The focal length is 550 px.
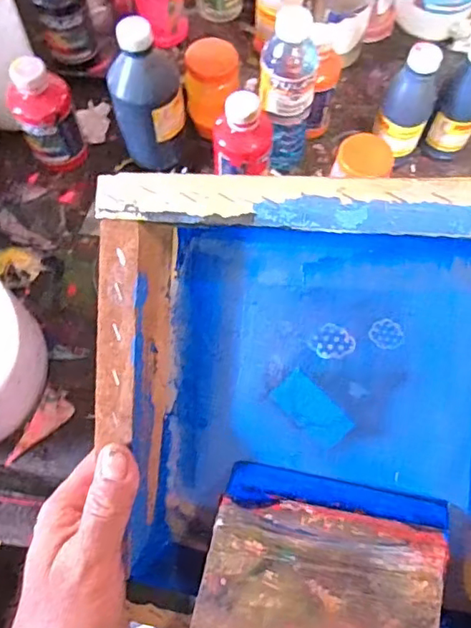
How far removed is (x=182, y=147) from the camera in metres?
0.633

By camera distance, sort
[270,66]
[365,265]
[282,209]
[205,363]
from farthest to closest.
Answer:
[270,66] > [205,363] > [365,265] > [282,209]

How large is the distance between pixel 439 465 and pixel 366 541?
5.7cm

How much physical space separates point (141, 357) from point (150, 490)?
3.39 inches

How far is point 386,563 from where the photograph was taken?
10.80 inches

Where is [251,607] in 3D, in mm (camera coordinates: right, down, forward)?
(8, 148, 279)

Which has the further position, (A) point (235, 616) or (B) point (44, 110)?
(B) point (44, 110)

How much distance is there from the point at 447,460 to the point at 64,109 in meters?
0.506

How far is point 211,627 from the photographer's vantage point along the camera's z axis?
0.279m

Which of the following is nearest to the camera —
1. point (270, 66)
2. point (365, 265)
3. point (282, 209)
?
point (282, 209)

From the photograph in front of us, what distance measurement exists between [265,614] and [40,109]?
511 mm

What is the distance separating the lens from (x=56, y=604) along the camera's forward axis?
0.935 feet

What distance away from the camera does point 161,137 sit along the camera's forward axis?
0.589 meters

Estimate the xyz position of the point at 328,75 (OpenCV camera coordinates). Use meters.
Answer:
(0.102, -0.260, 0.599)

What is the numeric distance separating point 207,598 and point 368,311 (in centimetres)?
17.2

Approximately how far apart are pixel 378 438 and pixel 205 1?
0.634 metres

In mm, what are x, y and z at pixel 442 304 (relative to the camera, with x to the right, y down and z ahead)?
(109, -5, 286)

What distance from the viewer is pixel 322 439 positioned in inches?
12.29

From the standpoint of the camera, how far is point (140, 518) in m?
0.331

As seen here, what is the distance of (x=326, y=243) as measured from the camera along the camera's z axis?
304mm

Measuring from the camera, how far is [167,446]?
34.9cm

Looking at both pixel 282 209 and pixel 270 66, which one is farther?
pixel 270 66

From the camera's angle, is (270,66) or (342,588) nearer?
(342,588)
